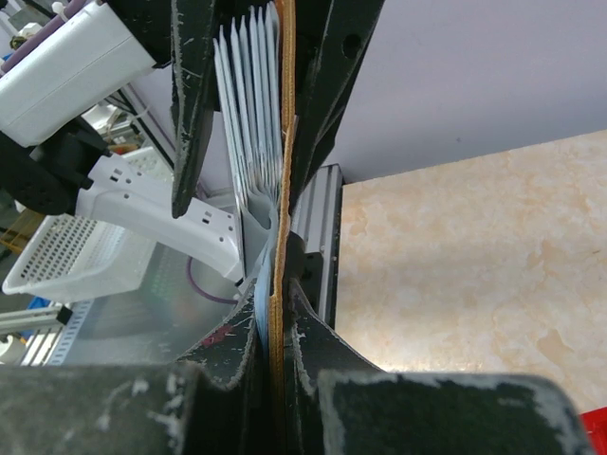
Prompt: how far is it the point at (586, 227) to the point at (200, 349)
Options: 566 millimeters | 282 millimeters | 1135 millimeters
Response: 566 millimeters

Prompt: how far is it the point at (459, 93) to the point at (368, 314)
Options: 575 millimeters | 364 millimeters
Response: 364 millimeters

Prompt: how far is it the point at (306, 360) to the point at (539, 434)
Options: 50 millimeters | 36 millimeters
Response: 50 millimeters

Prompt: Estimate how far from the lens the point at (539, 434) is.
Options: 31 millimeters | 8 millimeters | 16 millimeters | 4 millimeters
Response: 31 millimeters

